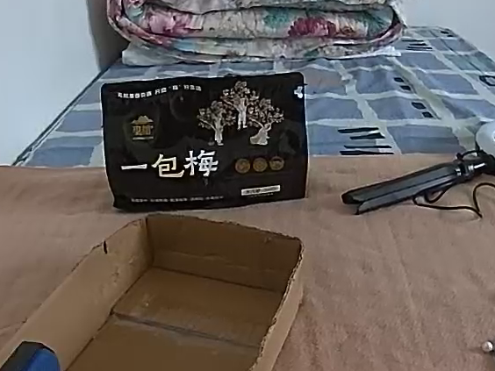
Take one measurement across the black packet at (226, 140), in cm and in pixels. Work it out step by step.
Actual span ≈ 23.6 cm
Edge pixels: (103, 147), (306, 137)
Span in pixels = √((306 - 103)² + (147 - 137)²) = 203 px
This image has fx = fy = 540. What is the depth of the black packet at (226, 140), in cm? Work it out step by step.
Depth = focal length · actual span / span in pixels = 540 · 23.6 / 203 = 62.8 cm
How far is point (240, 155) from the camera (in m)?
0.624
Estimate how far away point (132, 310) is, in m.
0.468
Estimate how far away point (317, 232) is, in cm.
58.9
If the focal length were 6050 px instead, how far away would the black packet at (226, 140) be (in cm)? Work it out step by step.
Depth = focal length · actual span / span in pixels = 6050 · 23.6 / 203 = 703.3 cm
